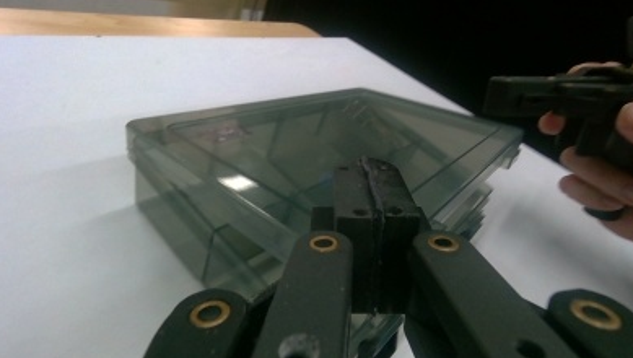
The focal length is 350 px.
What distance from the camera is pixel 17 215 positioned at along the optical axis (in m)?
0.161

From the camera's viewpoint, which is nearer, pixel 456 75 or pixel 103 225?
pixel 103 225

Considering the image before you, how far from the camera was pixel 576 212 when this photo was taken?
1.219 ft

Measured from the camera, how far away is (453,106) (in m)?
0.505

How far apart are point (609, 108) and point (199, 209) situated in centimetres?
25.4

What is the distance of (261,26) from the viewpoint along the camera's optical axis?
21.91 inches

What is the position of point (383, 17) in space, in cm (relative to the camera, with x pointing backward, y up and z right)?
(-106.1, 48.7, 20.1)

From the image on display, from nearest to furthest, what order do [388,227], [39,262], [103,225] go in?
[388,227], [39,262], [103,225]

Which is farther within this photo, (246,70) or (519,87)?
(246,70)

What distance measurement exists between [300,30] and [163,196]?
0.523 metres

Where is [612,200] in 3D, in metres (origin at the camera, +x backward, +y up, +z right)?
(-0.251, -0.016, 0.217)

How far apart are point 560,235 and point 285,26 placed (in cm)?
50.1

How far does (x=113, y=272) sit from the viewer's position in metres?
0.155

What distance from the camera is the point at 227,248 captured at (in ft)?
0.471

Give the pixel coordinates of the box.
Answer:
(306, 160)

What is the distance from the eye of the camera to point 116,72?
0.915 feet

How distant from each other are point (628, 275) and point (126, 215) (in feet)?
1.327

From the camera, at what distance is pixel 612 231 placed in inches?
10.78
